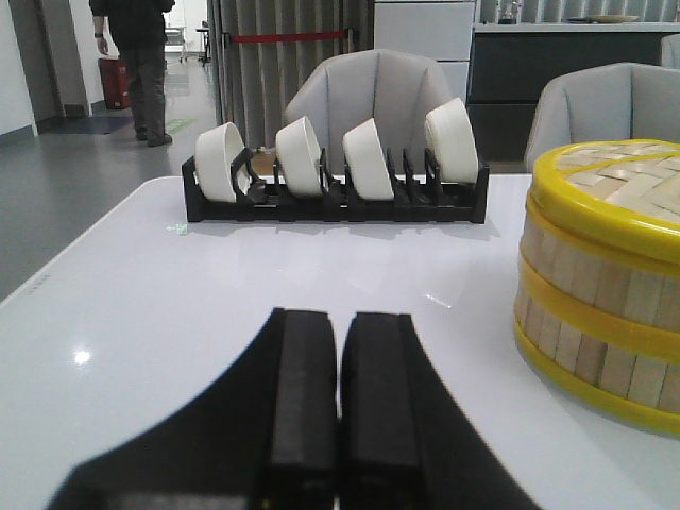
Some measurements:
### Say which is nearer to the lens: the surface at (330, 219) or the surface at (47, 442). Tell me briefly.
The surface at (47, 442) is in front.

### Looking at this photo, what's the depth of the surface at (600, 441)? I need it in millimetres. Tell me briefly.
It's about 350 mm away.

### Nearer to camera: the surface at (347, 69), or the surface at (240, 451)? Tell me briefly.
The surface at (240, 451) is nearer.

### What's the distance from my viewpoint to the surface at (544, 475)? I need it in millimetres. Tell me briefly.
Close to 324 mm.

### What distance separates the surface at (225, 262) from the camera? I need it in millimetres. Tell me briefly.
Maybe 601 mm.

